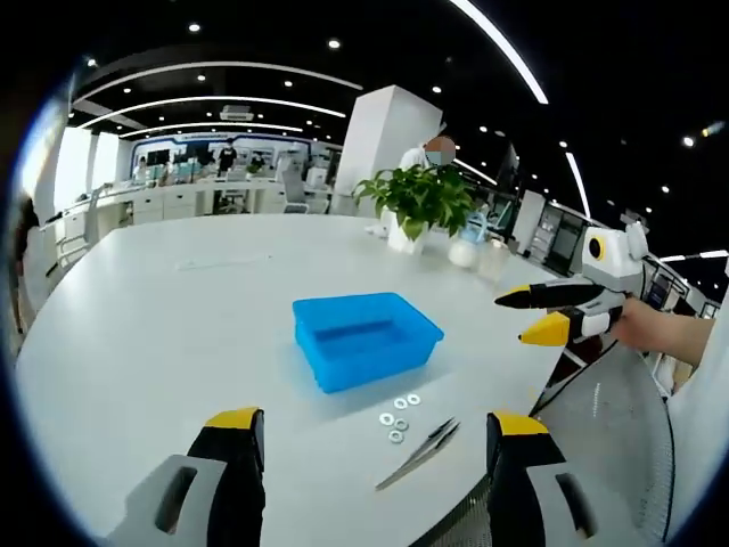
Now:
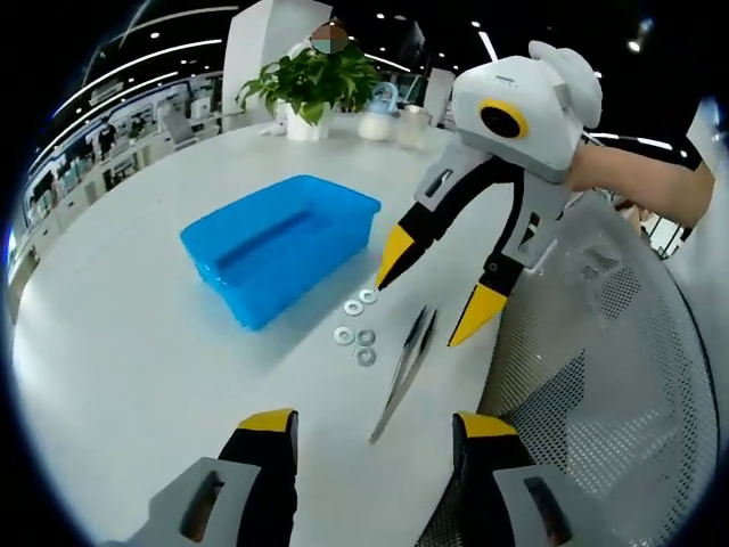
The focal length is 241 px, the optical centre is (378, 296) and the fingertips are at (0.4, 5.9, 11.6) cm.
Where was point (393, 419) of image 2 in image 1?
[401, 480]
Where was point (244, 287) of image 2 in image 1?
[329, 360]
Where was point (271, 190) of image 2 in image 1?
[367, 298]
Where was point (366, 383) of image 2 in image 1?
[389, 453]
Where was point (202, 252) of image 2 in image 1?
[305, 323]
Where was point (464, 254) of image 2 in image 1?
[497, 388]
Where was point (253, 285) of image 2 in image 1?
[337, 361]
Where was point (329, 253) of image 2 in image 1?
[397, 361]
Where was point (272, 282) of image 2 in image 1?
[353, 367]
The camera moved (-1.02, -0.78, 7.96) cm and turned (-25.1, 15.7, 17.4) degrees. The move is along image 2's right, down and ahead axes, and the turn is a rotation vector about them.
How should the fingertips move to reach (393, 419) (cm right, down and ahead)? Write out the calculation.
Match in image 1: (401, 480)
Lens distortion: too large to triangulate
Depth ≈ 14.8 cm
Right of the camera ≈ 1.0 cm
Down from the camera ≈ 8.3 cm
From the fingertips = (right, down, depth) - fingertips = (1.0, 8.3, 14.8) - (0.4, 5.9, 11.6) = (0.6, 2.4, 3.2) cm
Between the fingers? no
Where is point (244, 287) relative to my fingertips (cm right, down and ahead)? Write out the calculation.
Match in image 1: (329, 360)
Lens distortion: too large to triangulate
Depth ≈ 13.8 cm
Right of the camera ≈ -8.6 cm
Down from the camera ≈ -0.6 cm
From the fingertips = (right, down, depth) - fingertips = (-8.6, -0.6, 13.8) - (0.4, 5.9, 11.6) = (-9.0, -6.5, 2.2) cm
Between the fingers? no
